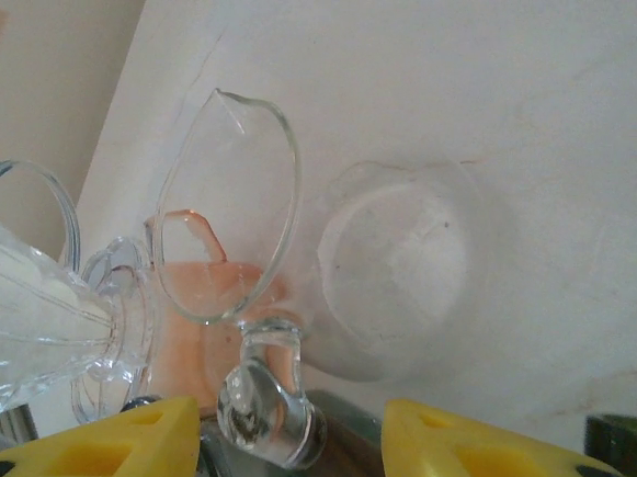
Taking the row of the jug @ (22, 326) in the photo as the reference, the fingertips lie below it.
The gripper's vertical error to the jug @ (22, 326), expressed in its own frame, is 0.9 inches down.
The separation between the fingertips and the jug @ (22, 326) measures 4.8 inches.
